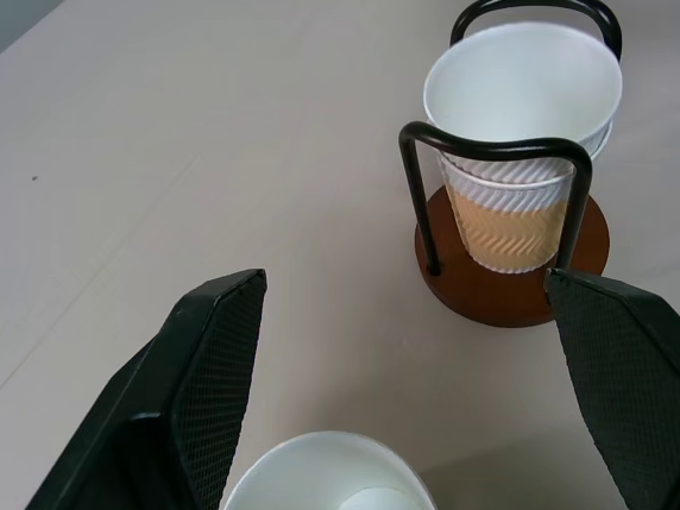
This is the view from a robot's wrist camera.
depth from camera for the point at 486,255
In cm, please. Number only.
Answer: 23
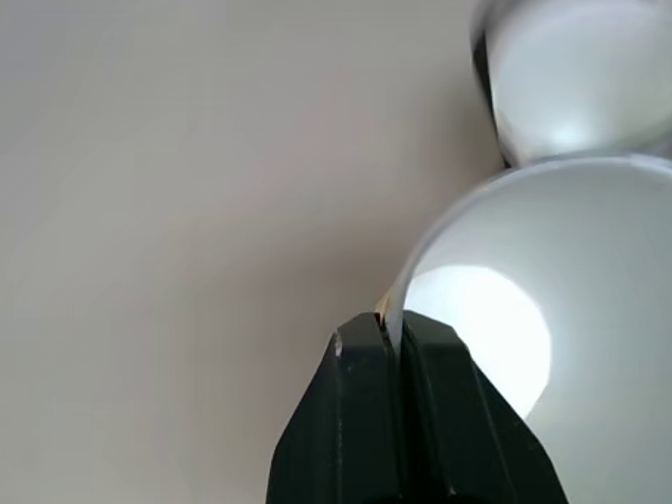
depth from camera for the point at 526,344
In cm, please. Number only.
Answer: 15
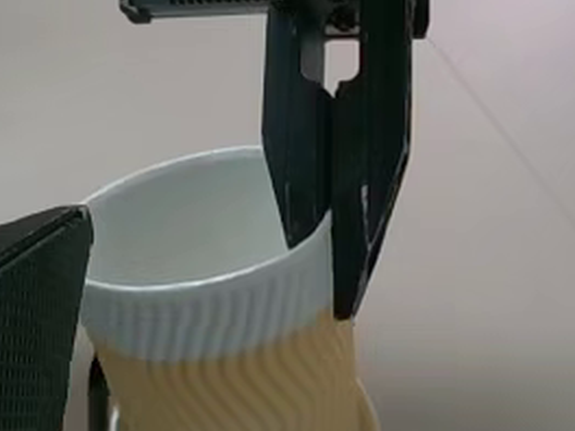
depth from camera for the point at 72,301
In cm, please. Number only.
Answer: 10
